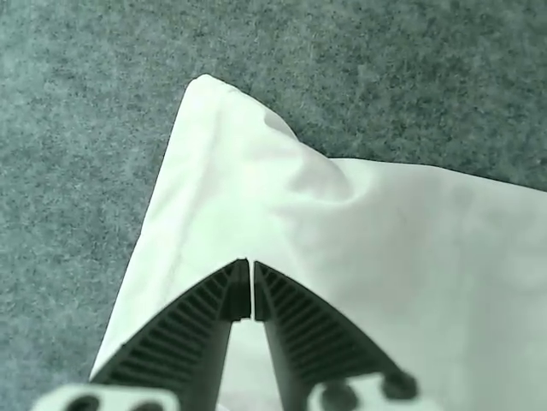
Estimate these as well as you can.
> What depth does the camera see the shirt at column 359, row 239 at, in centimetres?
17.8
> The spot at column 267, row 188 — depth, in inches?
7.0
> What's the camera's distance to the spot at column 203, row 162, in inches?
7.1
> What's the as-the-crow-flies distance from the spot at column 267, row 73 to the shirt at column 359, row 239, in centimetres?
8.9
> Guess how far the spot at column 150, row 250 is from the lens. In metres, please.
0.179
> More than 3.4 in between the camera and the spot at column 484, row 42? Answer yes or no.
yes
